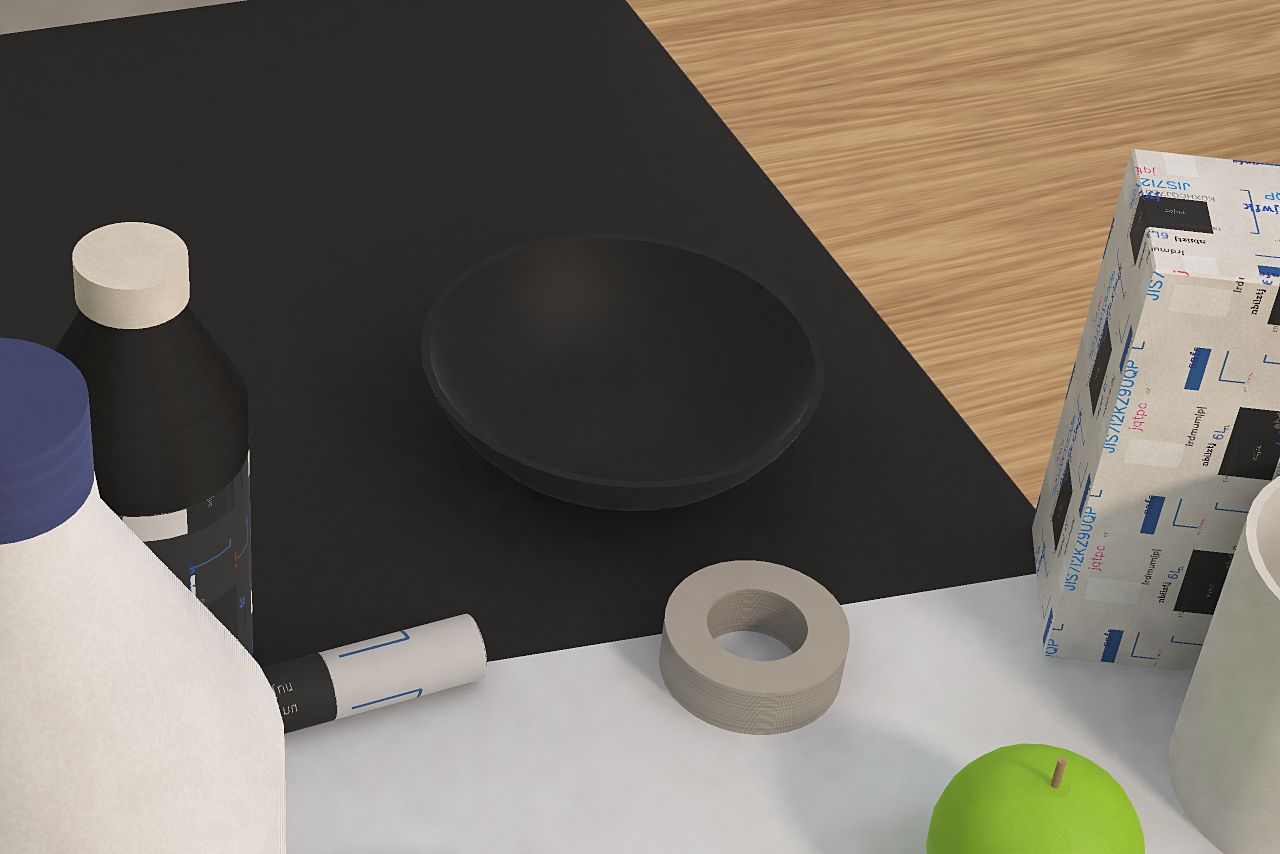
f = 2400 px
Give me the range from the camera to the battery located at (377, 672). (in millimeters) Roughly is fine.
About 724 millimeters.
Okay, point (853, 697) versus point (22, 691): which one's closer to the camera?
The nearer one is point (22, 691).
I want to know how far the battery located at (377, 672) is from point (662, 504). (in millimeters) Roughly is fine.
approx 116 millimeters
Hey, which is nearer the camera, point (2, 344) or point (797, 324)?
Point (2, 344) is the nearer one.
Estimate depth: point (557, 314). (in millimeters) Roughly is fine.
It's about 870 millimeters away.
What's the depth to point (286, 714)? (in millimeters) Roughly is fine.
I'd say 714 millimeters.
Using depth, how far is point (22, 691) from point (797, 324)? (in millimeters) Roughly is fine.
Around 504 millimeters, point to point.
